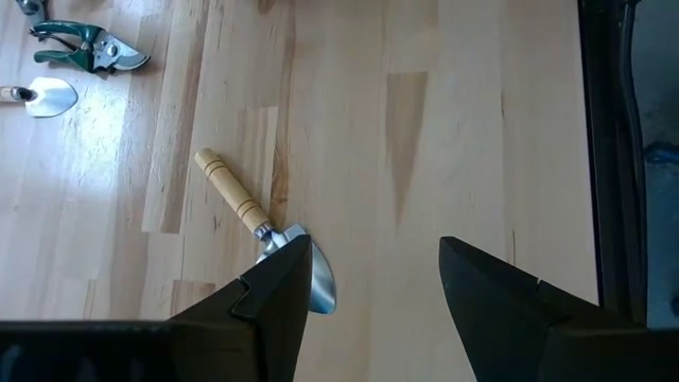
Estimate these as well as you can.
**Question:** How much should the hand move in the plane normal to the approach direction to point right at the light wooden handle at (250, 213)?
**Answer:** Left: 8.3 cm; down: 5.3 cm.

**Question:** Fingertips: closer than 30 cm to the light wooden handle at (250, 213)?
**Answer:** Yes.

